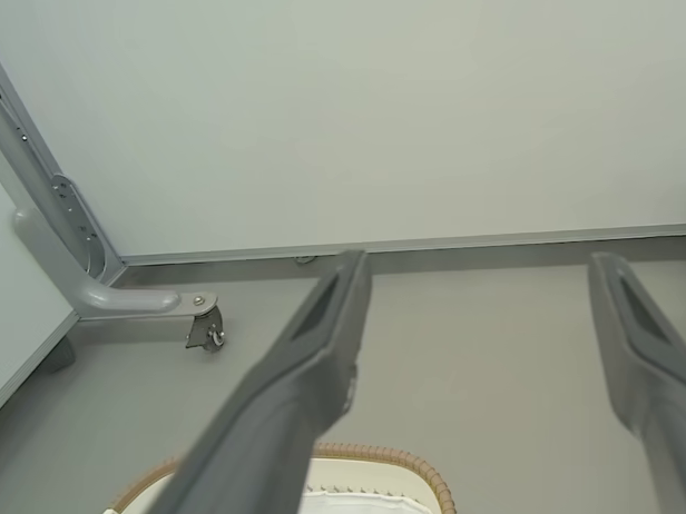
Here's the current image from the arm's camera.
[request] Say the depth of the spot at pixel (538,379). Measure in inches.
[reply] Its depth is about 25.5 inches.
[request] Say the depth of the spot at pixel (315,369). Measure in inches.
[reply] Its depth is about 3.4 inches.
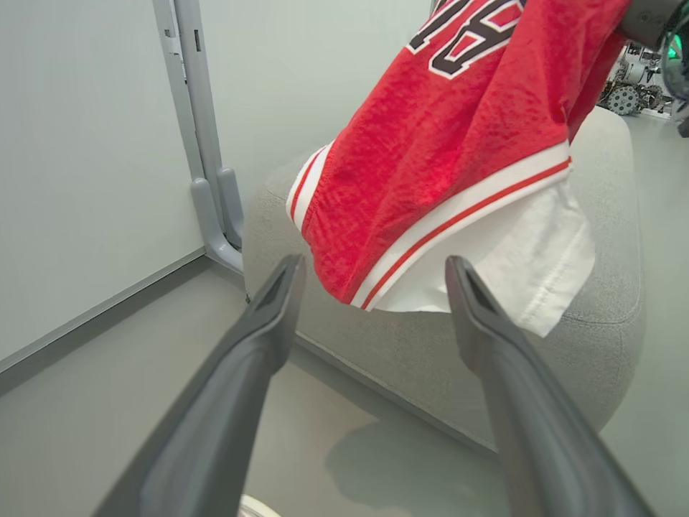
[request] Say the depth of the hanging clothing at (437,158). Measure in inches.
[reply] Its depth is about 7.2 inches.
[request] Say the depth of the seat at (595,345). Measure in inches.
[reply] Its depth is about 13.2 inches.
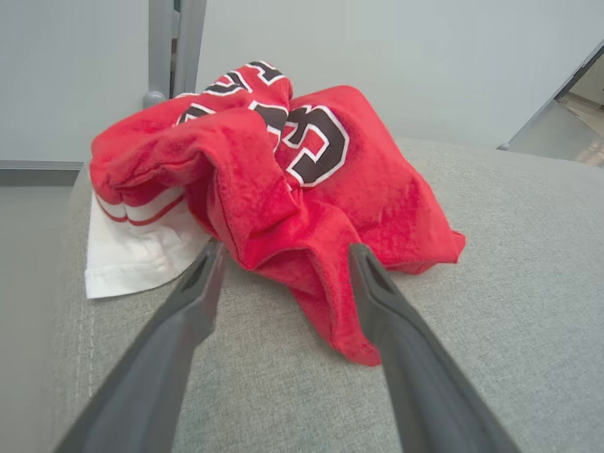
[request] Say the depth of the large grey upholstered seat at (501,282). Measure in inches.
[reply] Its depth is about 10.3 inches.
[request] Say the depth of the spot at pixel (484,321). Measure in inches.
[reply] Its depth is about 8.9 inches.
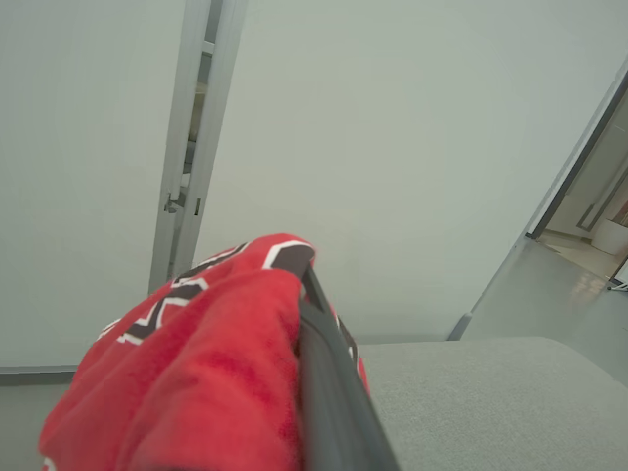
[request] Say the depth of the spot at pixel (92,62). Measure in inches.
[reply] Its depth is about 16.9 inches.
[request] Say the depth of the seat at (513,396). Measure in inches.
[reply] Its depth is about 23.4 inches.
